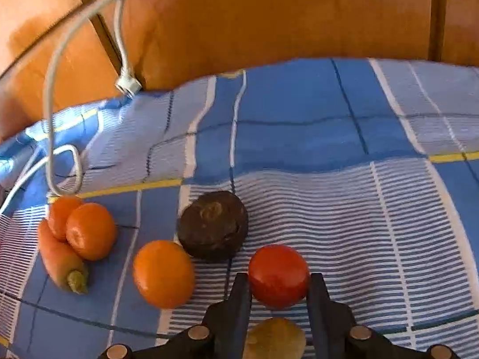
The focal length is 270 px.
If someone behind the camera can't find the carrot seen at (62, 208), should I say check to the left or right of the yellowish fruit seen at (275, 343)?
=> Left.
Looking from the camera, where would a wedge on the red tomato seen at (278, 273) stop it from drifting sideways into the small orange fruit seen at (162, 270), left or right?
=> Left.
Suppose the small orange fruit seen at (162, 270) and the carrot swapped spots. In the image, which side of the carrot would the small orange fruit seen at (162, 270) then be on: left or right?
=> Left.
